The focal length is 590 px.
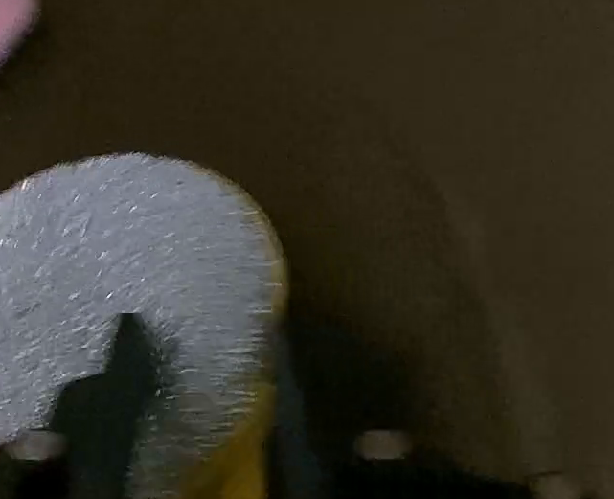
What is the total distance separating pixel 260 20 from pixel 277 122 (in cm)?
5.5

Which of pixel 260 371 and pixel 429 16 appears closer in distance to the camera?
pixel 260 371

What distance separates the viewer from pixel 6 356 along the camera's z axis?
0.119 m

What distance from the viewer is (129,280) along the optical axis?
0.416 ft

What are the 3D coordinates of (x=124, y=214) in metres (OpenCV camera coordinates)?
(-0.044, -0.008, 0.136)

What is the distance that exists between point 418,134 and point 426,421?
0.287 ft

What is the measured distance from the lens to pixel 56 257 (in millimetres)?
131

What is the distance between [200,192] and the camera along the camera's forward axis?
0.455ft

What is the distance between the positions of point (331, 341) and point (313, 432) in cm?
2.5

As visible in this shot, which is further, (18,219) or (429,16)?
(429,16)

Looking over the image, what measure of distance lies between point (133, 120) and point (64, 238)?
2.73 inches

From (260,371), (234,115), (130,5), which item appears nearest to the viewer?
(260,371)

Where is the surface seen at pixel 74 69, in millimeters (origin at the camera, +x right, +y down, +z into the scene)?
(-89, -69, 206)

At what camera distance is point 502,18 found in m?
0.203

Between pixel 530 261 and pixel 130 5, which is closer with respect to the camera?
pixel 530 261

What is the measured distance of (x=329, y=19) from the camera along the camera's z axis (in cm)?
20.8

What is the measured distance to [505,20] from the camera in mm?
202

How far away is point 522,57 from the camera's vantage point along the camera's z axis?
0.191 metres

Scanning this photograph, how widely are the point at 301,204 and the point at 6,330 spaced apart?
0.284 ft

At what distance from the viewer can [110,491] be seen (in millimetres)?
73

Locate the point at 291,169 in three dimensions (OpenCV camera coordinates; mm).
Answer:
(-4, -24, 173)

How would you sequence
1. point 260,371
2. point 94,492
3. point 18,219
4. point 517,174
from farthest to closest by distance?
1. point 517,174
2. point 18,219
3. point 260,371
4. point 94,492

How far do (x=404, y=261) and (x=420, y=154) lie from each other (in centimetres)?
3.7
